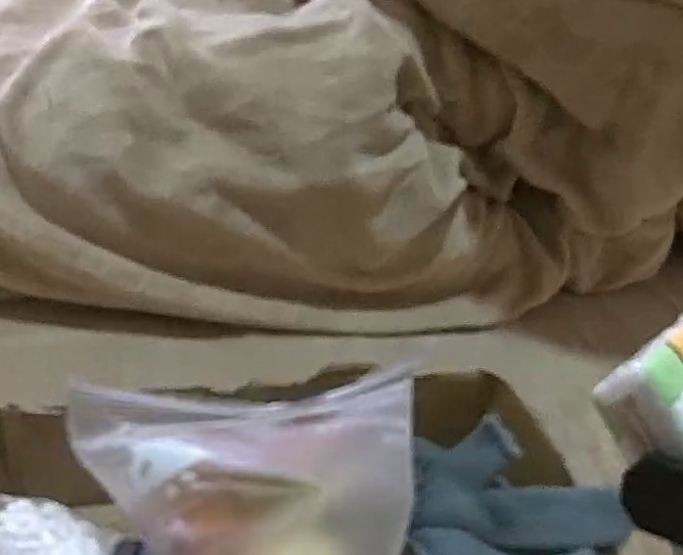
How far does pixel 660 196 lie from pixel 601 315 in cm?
15.1

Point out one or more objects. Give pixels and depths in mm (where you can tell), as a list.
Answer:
- white crinkly bag (41, 553): 155 mm
- blue cloth (501, 514): 245 mm
- clear bag (256, 524)
- box (521, 416)

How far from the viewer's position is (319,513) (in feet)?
0.309

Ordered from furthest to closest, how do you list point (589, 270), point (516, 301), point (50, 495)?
point (589, 270) > point (516, 301) > point (50, 495)

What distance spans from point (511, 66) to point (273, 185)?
0.676ft

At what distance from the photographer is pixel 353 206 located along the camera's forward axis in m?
0.388

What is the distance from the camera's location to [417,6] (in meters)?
0.450

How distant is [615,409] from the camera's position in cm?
12.9

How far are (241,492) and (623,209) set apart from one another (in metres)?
0.475

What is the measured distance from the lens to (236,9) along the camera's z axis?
49.9 centimetres

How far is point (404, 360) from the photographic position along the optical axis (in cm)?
41.4

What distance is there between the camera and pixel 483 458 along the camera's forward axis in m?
0.261

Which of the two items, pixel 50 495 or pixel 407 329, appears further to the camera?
pixel 407 329

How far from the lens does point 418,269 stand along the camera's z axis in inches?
17.41

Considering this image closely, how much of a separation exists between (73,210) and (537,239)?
1.230ft

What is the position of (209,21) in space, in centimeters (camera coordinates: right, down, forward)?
(-8.8, -19.2, 40.7)

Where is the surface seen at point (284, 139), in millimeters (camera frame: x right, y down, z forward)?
(-33, -85, 362)

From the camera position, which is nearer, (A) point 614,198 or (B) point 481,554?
(B) point 481,554
